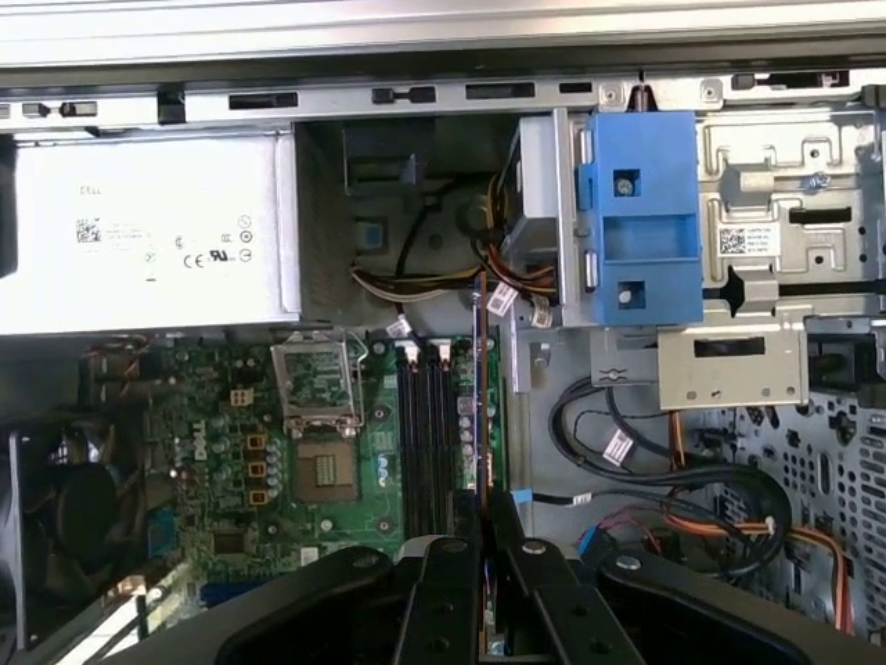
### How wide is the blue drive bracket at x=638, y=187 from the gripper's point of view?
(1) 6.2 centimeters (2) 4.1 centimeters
2

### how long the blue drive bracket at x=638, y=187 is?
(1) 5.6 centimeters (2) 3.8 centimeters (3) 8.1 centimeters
3

